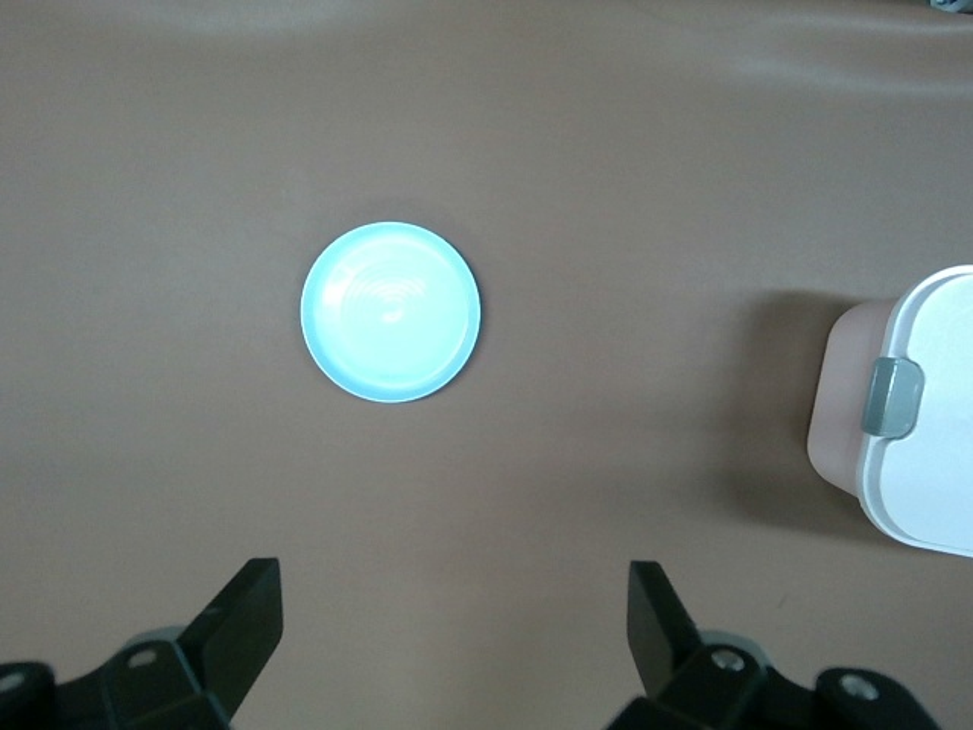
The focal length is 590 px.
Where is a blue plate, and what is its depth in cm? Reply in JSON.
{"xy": [389, 300], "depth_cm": 61.7}
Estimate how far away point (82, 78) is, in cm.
60.8
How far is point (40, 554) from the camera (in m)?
0.637
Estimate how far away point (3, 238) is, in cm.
61.6
